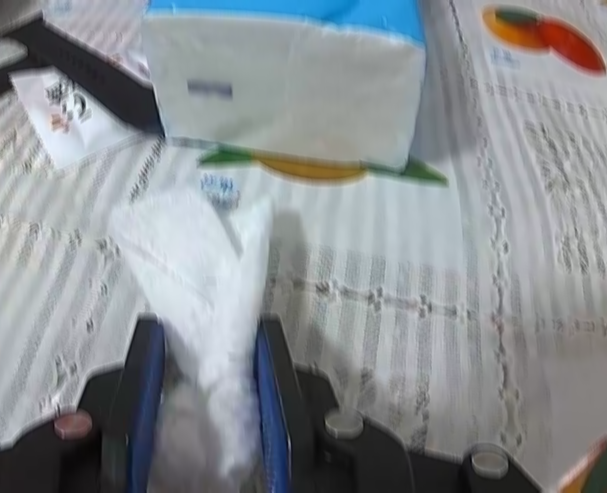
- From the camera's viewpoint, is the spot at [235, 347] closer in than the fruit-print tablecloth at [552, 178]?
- yep
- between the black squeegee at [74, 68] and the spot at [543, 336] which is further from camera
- the black squeegee at [74, 68]
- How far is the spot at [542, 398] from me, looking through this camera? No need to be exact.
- 13 cm
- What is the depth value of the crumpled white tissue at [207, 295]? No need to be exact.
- 12 cm
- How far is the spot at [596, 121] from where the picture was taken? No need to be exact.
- 20 cm
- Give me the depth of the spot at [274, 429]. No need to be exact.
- 8 cm
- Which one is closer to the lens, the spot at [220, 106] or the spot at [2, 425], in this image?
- the spot at [2, 425]
